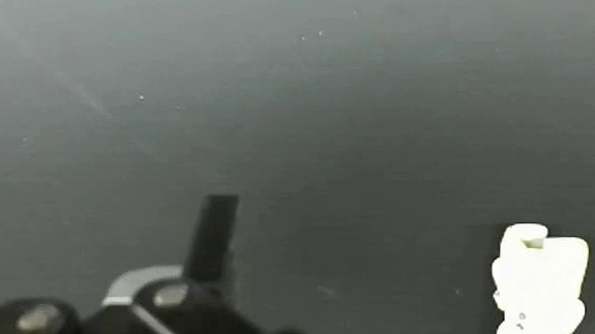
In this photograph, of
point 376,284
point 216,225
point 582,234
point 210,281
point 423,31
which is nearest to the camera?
point 210,281

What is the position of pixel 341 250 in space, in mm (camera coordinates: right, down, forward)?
(23, 44, 402)

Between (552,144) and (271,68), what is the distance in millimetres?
141

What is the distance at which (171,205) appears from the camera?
40.7 cm

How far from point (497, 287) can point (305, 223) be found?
0.10m

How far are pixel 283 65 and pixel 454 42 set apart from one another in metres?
0.08

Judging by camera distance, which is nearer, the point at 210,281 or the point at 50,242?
the point at 210,281

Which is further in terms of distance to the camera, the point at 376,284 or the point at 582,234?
the point at 376,284

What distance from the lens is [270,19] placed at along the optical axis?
1.195 feet

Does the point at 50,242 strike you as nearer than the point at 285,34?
No

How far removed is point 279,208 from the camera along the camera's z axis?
0.40 meters

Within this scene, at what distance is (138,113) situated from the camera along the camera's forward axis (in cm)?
39.1

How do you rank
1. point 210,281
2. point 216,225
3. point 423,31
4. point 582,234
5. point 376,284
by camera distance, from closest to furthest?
point 210,281 < point 216,225 < point 423,31 < point 582,234 < point 376,284

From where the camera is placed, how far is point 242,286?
0.42 meters

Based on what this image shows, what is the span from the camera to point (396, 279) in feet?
1.32

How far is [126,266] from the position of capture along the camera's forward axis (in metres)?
0.42

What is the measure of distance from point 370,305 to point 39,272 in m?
0.19

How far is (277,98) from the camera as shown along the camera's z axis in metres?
0.38

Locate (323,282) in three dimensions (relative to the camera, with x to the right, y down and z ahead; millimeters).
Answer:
(14, 62, 411)

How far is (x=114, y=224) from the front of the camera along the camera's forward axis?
41.6 centimetres

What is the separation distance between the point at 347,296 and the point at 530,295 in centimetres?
9.6

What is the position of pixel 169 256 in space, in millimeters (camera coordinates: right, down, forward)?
(-70, 49, 419)

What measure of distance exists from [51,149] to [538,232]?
0.836 feet
